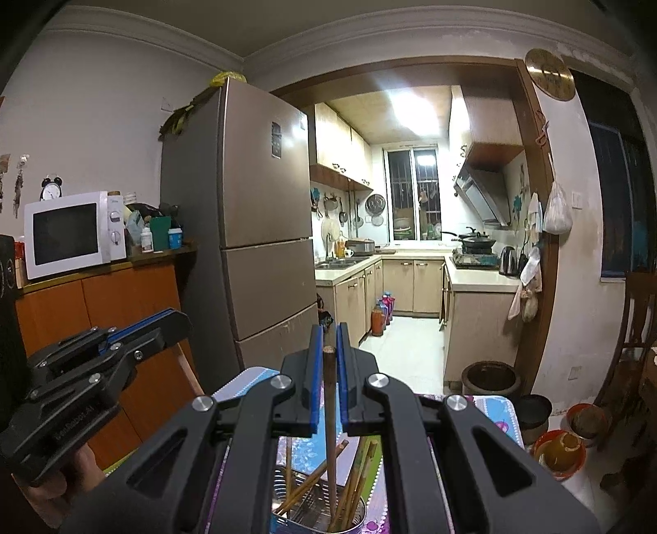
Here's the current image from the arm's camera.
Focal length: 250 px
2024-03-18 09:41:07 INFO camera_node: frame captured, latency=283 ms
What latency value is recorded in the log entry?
283 ms
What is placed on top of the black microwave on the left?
The microwave is white, not black; an alarm clock appears above it.
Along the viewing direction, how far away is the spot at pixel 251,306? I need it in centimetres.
93.2 centimetres
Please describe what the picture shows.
The picture shows a black gripper with blue-edged jaws over a patterned tablecloth and a metal basket of sticks, with a tall grey refrigerator, a white microwave and a kitchen seen through a wooden-framed opening.
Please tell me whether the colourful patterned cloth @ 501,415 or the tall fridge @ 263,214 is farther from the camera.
The tall fridge
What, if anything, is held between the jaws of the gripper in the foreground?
A brown wooden stick
